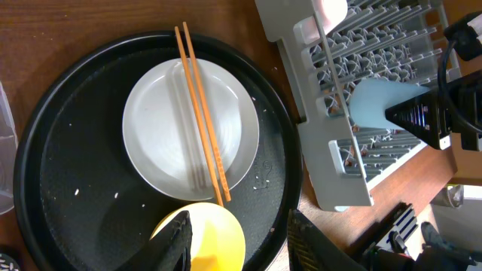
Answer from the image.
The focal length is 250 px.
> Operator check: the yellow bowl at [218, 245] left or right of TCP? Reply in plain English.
Measured against the claw, the yellow bowl at [218, 245] lies left.
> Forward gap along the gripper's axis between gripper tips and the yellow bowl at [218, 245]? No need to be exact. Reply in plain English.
Along the gripper's pointing direction, the yellow bowl at [218, 245] lies ahead of the fingertips by 16 centimeters.
